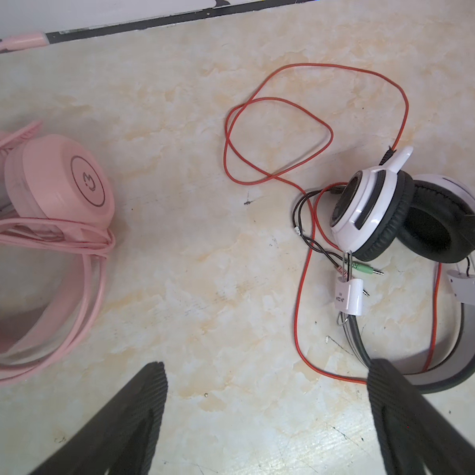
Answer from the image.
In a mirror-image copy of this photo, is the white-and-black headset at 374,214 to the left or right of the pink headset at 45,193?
left
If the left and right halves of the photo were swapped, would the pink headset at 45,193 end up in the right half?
yes
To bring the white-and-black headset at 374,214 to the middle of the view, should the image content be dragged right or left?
left
